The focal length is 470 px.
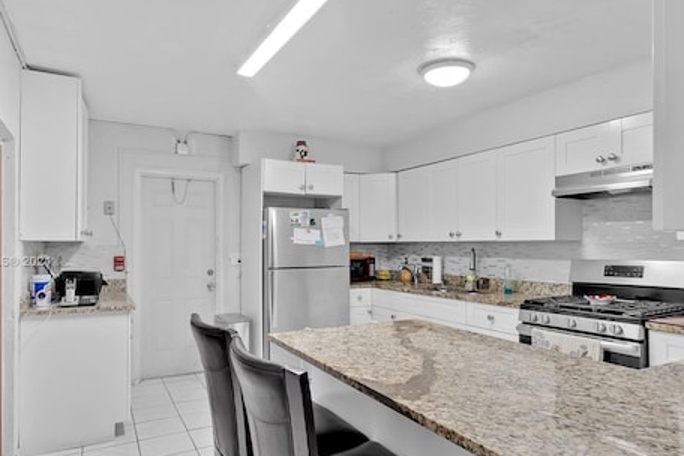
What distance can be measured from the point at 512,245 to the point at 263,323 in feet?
7.79

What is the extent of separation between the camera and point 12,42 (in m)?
2.73

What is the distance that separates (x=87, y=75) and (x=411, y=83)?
2.25m

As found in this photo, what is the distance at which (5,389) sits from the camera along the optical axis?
264 cm

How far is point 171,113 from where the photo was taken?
13.7 ft

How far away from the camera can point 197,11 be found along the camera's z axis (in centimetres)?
245

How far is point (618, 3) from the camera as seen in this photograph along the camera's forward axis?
2382 mm

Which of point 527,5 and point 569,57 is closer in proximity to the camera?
point 527,5

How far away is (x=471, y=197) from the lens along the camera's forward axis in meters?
4.21

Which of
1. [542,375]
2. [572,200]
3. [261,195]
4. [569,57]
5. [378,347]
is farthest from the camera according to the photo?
[261,195]

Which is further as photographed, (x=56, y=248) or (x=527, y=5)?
(x=56, y=248)

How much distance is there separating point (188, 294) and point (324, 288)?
142cm

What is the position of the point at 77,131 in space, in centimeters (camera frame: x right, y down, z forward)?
(-177, -64, 319)

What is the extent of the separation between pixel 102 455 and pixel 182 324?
190 centimetres

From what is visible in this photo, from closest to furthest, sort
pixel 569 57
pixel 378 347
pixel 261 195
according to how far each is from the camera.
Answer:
1. pixel 378 347
2. pixel 569 57
3. pixel 261 195

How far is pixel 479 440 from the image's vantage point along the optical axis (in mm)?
859

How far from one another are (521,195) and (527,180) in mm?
125

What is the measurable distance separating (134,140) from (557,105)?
3688 millimetres

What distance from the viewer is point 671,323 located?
255 cm

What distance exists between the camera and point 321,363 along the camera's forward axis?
1.45m

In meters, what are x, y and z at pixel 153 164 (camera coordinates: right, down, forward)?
(-1.82, -0.60, 4.59)

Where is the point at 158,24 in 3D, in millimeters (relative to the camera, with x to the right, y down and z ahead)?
(-981, -1076, 2592)
